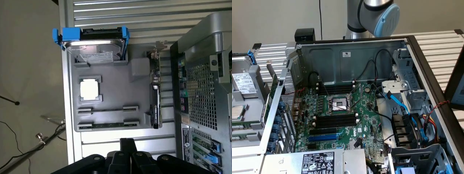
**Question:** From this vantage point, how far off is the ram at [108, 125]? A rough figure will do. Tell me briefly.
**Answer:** The ram at [108, 125] sits about 350 mm away.

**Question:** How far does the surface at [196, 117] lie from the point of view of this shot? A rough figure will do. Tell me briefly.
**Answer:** The camera is 287 mm from the surface at [196, 117].

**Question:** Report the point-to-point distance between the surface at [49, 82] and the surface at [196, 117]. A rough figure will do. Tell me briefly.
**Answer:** My estimate is 1196 mm.

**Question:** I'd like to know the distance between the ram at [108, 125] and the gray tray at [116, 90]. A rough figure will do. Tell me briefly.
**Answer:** Close to 87 mm.

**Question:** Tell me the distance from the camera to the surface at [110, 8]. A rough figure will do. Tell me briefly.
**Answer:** I'd estimate 385 mm.

